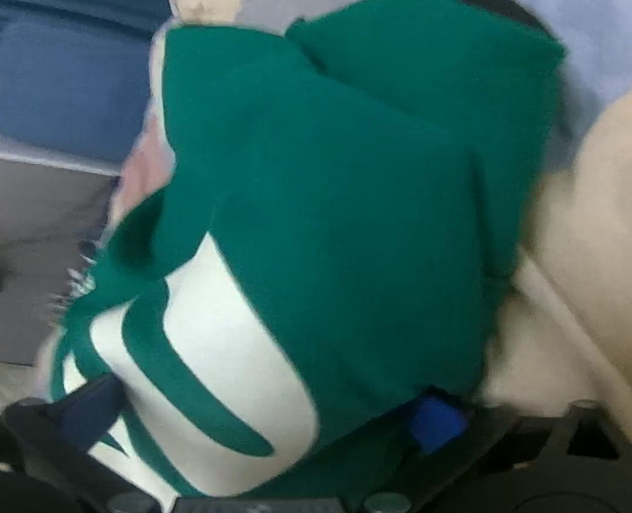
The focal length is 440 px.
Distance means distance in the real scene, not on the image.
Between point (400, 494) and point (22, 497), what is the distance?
5.9cm

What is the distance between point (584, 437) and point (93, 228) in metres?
1.734

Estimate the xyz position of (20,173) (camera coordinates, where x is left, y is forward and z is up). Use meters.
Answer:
(1.025, 1.282, 0.311)

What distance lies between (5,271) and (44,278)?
174mm

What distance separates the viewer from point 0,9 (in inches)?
59.58

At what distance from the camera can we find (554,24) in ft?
0.388

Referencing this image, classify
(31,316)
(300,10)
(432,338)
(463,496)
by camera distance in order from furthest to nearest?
(31,316), (300,10), (432,338), (463,496)

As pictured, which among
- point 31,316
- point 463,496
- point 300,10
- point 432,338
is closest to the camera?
point 463,496

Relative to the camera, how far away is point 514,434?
8.1 cm

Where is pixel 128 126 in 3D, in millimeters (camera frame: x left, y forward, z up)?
(613, 1332, 443)

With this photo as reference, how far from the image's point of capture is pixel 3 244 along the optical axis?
4.636 feet

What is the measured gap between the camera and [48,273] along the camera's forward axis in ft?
5.180

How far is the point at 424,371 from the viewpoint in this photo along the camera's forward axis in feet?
0.376

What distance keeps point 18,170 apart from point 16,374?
709 mm

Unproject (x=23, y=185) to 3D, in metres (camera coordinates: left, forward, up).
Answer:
(1.032, 1.313, 0.272)

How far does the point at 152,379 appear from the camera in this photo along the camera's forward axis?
0.118 m

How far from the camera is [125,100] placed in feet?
4.162

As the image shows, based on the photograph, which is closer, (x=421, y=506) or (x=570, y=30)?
(x=421, y=506)

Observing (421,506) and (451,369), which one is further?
(451,369)

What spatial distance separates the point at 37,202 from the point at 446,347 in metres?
1.667

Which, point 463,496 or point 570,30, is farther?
point 570,30

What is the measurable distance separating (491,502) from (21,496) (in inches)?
2.81

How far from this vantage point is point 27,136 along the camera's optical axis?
3.998 ft
